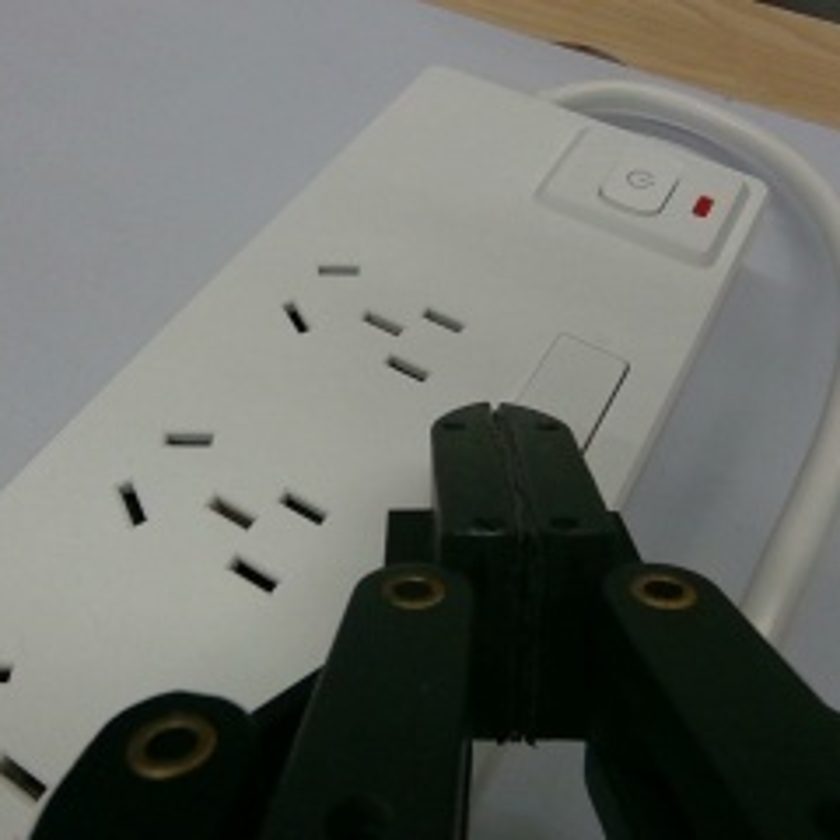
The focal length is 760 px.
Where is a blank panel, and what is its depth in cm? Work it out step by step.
Location: (575, 390)
Edges: (540, 362), (608, 405)
Size in the image = sqrt((608 - 540)^2 + (405 - 362)^2) = 80 px
Actual size ≈ 1.4 cm
Depth = focal length * actual size / size in the image = 760 * 1.4 / 80 = 13.3 cm
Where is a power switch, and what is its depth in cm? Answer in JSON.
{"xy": [635, 190], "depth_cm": 15.6}
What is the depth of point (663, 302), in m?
0.14
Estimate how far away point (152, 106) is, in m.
0.21
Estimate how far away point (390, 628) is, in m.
0.07
